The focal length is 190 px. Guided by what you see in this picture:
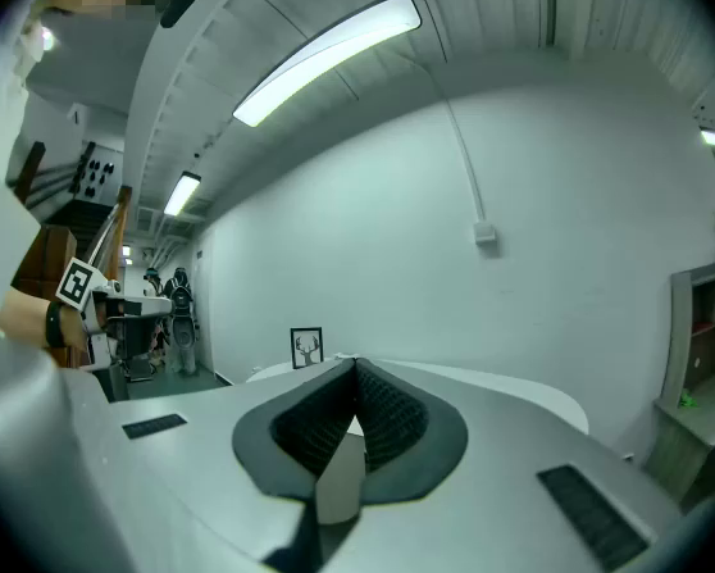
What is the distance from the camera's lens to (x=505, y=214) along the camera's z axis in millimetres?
726

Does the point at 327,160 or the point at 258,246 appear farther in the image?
the point at 258,246

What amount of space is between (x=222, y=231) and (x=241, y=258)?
794mm

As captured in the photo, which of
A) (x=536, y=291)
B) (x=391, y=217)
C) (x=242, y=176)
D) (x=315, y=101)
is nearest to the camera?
(x=536, y=291)

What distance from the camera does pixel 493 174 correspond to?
0.737 metres

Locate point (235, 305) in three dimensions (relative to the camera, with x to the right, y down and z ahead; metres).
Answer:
(-1.328, 0.230, 1.910)

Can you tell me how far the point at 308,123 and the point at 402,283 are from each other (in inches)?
66.35

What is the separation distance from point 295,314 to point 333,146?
1.307 metres

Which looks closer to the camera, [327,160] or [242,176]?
[327,160]

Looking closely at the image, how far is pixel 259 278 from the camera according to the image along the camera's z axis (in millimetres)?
1653

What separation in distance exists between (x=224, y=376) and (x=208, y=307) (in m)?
1.005

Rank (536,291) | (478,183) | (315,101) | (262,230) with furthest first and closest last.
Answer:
(262,230) > (315,101) > (478,183) > (536,291)

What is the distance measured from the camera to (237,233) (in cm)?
194.4

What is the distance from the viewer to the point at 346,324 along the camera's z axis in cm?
115.6

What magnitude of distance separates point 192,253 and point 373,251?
3.795 meters

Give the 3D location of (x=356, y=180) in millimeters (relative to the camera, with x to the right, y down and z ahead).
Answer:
(-4, -685, 1136)

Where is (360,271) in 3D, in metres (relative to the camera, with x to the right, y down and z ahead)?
(0.018, -0.088, 1.112)

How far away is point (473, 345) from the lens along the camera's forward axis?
805 mm

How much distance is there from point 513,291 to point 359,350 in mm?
846

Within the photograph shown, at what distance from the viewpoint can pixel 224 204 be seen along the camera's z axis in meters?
2.258

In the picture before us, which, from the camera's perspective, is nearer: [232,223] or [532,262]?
[532,262]

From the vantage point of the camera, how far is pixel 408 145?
0.957 metres

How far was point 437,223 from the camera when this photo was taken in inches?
35.10
